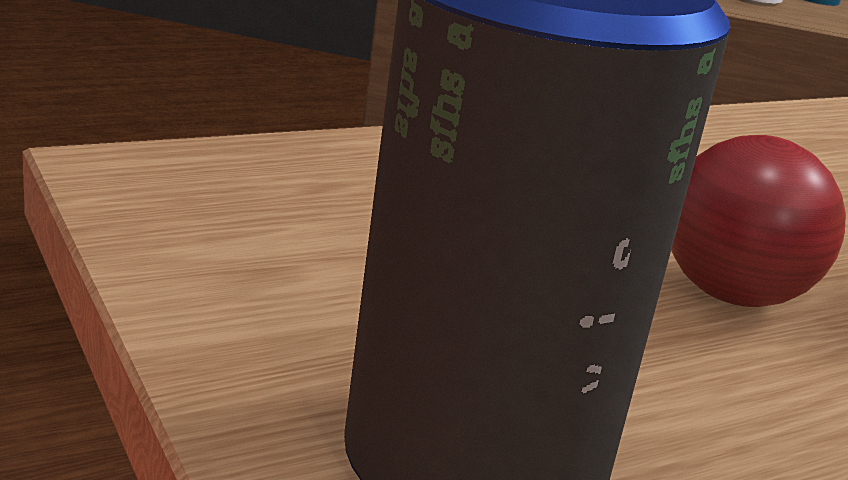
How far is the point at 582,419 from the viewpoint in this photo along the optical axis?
0.227 meters

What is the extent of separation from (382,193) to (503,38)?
0.161ft

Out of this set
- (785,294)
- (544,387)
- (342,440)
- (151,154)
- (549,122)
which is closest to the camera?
(549,122)

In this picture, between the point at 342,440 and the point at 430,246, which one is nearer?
the point at 430,246

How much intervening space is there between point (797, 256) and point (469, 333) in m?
0.157

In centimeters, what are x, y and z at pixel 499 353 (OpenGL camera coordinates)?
(1.5, -2.3, -21.5)

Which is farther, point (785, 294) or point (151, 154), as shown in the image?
point (151, 154)

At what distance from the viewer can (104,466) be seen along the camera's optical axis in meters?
1.534

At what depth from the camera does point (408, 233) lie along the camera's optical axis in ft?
0.708

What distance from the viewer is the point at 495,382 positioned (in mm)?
218

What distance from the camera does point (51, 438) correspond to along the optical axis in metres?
1.573

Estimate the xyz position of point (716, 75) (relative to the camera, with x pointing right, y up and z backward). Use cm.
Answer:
(5.7, 3.2, -20.9)

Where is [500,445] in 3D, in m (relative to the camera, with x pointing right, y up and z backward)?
(0.016, -0.043, -0.225)

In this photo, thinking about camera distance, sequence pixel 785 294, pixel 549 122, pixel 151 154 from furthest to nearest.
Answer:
1. pixel 151 154
2. pixel 785 294
3. pixel 549 122

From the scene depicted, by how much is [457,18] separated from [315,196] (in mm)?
207

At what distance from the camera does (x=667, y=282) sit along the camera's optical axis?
370 mm

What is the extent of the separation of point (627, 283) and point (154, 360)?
137 mm

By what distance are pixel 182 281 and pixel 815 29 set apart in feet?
3.651

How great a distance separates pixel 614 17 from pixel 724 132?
13.89 inches

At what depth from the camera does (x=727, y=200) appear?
332mm

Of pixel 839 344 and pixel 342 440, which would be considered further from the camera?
pixel 839 344

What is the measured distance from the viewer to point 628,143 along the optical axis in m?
0.197

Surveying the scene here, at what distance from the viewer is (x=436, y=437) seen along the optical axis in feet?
0.747
